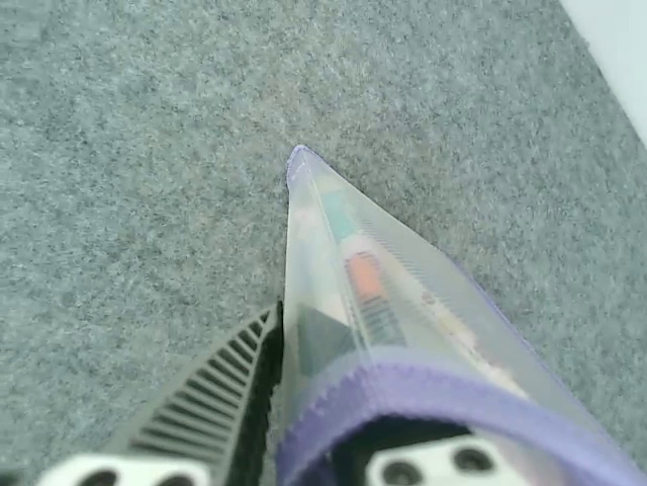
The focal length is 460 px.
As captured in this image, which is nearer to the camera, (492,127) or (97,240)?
(97,240)

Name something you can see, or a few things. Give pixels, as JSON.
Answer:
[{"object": "pouch", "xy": [404, 294]}]

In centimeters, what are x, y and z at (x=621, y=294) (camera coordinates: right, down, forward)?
(24.4, 4.1, 37.5)

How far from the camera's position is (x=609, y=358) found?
0.370 metres

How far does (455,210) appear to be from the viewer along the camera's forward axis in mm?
315

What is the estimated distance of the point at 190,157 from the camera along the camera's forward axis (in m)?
0.250

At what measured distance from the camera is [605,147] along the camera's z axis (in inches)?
14.49

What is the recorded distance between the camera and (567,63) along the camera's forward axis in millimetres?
354

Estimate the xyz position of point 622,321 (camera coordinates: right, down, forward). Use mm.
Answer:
(246, 63, 376)

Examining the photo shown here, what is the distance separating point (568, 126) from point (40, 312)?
0.374m

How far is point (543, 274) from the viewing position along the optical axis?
0.344 metres

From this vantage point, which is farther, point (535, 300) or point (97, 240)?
point (535, 300)

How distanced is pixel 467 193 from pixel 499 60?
0.101 meters

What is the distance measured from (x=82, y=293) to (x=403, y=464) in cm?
20.8

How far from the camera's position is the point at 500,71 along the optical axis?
0.330 meters

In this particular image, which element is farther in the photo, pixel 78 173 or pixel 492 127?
pixel 492 127

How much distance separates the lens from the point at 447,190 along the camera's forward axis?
31.3 cm

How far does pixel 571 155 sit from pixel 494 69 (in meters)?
0.093
